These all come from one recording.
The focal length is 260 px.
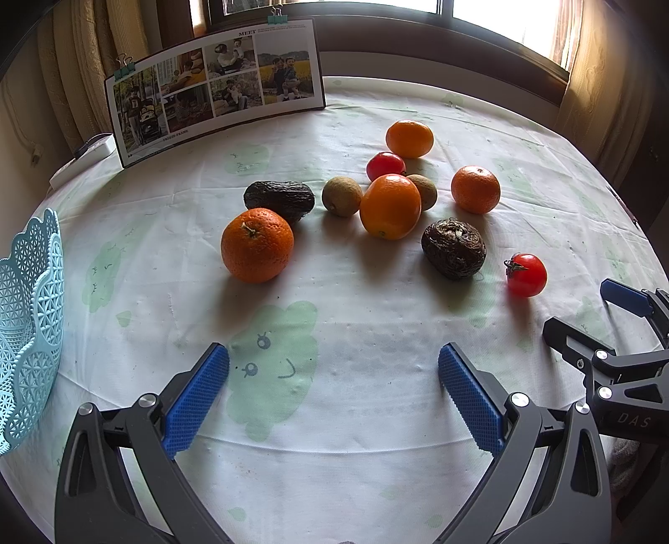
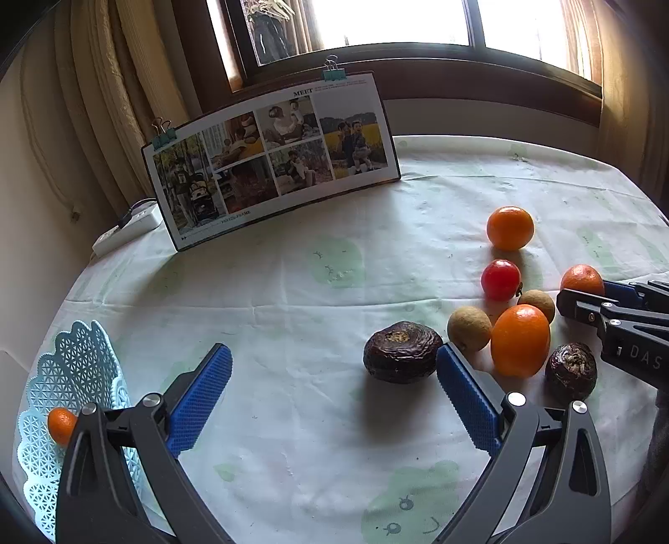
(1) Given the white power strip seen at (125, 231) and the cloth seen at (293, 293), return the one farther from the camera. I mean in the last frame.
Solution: The white power strip.
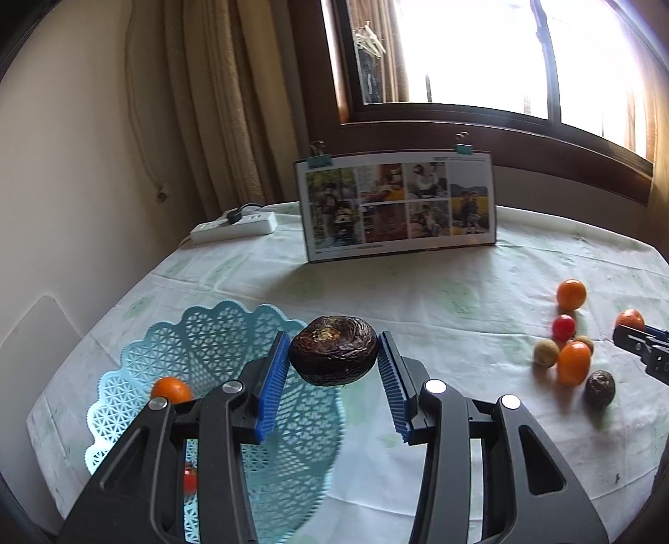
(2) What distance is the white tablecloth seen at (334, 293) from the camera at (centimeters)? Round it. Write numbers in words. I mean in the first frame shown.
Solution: Thirteen centimetres.
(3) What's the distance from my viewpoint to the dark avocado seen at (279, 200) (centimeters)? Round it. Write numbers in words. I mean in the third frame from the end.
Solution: Fourteen centimetres.
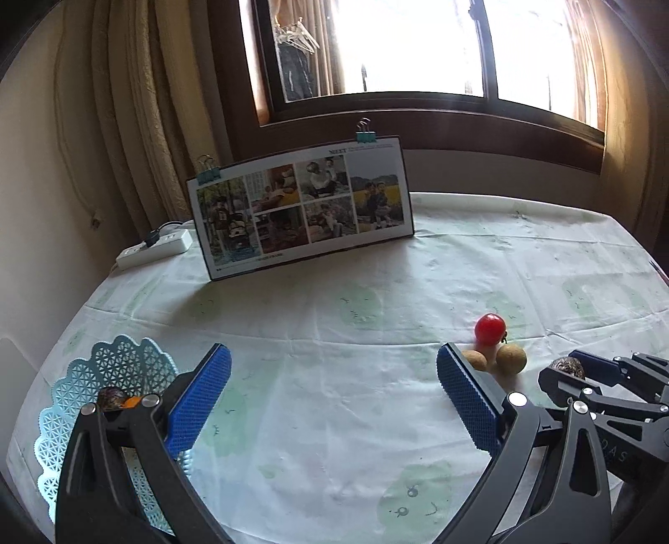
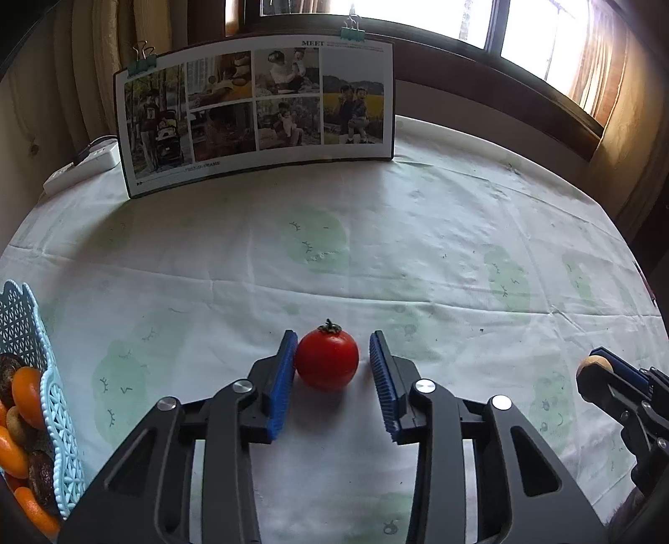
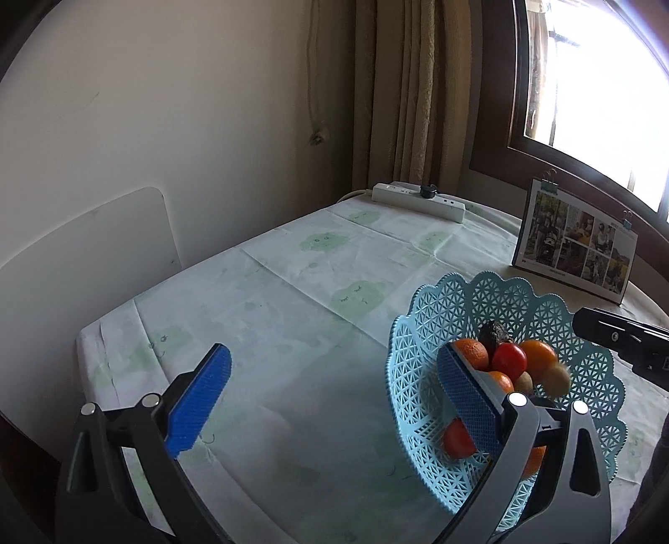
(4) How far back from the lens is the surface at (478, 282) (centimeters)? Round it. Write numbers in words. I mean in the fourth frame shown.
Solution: Twenty-six centimetres.
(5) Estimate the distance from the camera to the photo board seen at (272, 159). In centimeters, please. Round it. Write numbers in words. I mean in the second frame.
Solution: Twenty-six centimetres.
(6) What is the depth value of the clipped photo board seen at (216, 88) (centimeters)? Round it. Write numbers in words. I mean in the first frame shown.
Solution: Twenty-four centimetres.
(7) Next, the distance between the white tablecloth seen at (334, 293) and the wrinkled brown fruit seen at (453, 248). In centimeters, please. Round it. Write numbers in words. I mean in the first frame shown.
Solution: Seven centimetres.
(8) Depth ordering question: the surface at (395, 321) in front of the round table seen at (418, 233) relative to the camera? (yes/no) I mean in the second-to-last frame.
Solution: Yes.
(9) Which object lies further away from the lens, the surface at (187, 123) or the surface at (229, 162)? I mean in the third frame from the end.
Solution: The surface at (229, 162).
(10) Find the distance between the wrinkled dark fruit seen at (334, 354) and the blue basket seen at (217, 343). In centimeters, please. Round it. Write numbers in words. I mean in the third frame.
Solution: Sixteen centimetres.
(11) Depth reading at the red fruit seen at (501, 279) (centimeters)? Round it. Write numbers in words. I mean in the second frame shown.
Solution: Fourteen centimetres.
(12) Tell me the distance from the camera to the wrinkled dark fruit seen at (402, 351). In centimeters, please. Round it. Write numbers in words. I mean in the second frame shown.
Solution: Twelve centimetres.
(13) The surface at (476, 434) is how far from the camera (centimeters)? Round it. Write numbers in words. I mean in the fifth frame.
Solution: Six centimetres.
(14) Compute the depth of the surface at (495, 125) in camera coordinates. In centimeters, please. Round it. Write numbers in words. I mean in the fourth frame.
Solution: Fifty-three centimetres.
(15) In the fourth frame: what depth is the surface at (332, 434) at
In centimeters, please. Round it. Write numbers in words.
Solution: Sixteen centimetres.
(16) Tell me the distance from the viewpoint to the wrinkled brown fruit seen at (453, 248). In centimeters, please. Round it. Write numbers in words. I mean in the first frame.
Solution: Thirteen centimetres.
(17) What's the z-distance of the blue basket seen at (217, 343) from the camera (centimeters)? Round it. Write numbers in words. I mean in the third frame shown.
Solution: Twenty-two centimetres.
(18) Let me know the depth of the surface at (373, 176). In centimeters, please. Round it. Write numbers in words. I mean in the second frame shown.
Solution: Twenty-nine centimetres.
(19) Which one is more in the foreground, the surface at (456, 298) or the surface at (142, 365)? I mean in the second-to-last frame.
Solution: The surface at (142, 365).
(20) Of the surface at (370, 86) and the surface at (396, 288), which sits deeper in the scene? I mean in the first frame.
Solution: The surface at (370, 86).
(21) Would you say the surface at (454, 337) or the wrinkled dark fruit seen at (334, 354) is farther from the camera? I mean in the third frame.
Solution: The surface at (454, 337).
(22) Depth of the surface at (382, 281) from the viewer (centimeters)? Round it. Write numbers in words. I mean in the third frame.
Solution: Thirty-one centimetres.
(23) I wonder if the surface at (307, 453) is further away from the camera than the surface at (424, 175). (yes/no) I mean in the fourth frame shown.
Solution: No.
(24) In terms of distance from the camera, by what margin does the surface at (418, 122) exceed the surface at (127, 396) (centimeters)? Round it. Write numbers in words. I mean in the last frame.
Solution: Forty-seven centimetres.
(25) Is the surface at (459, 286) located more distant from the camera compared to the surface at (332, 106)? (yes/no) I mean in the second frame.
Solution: No.
